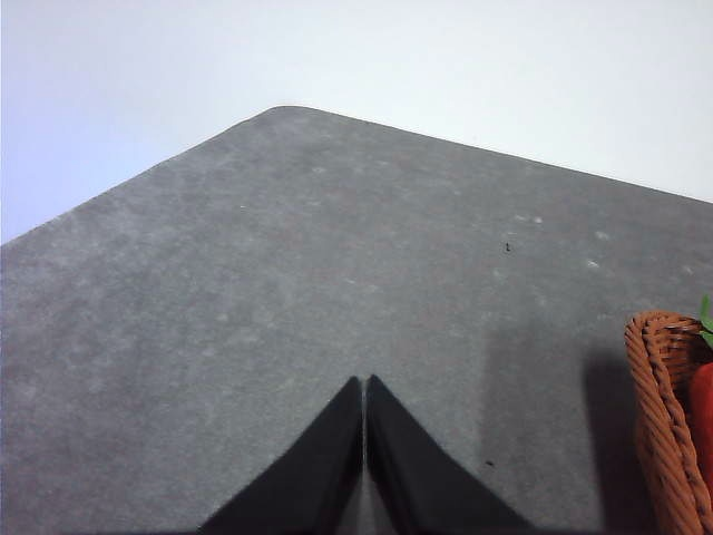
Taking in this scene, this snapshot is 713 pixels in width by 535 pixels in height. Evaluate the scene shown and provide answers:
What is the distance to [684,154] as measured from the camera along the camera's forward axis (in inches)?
26.24

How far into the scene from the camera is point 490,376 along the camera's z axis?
0.326m

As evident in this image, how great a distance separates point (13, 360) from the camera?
0.905 ft

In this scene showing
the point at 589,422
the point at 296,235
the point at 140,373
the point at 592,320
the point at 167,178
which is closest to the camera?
the point at 140,373

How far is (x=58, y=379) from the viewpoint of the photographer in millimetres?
270

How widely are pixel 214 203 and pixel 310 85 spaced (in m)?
0.356

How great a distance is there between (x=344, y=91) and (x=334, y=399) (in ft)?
2.253

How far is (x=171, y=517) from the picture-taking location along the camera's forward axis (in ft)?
0.714

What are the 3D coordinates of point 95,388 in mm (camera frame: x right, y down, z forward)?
(-146, 64, 269)

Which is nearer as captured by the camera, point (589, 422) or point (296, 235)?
point (589, 422)

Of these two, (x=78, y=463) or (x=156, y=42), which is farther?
(x=156, y=42)

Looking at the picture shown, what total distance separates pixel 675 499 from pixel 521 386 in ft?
0.448

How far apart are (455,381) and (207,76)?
66.1cm

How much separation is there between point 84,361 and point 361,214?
0.276 meters

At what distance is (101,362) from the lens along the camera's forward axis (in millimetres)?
284

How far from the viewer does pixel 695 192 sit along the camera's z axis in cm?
68.7

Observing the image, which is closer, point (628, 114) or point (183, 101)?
point (628, 114)

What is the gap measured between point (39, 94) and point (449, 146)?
67.9 cm

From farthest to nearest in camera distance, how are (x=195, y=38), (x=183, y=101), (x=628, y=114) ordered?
(x=183, y=101) → (x=195, y=38) → (x=628, y=114)

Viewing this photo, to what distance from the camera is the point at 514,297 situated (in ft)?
1.348

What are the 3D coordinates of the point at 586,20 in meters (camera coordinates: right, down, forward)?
(0.262, -0.300, 0.620)

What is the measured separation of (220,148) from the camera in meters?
0.574

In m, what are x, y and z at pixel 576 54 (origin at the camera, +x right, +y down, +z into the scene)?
(0.258, -0.267, 0.640)
